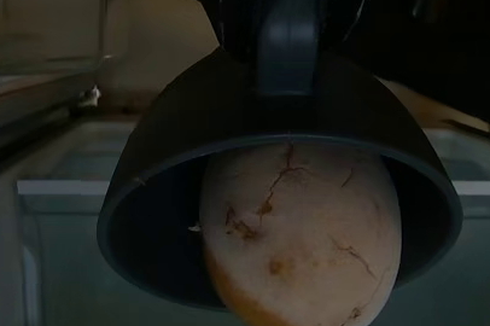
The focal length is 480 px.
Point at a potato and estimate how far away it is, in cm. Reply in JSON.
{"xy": [299, 243], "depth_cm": 9.5}
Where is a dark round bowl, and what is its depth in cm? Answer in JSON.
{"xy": [163, 152], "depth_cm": 9.2}
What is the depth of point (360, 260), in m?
0.096
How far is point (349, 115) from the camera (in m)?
0.090
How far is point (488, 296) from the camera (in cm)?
41.3
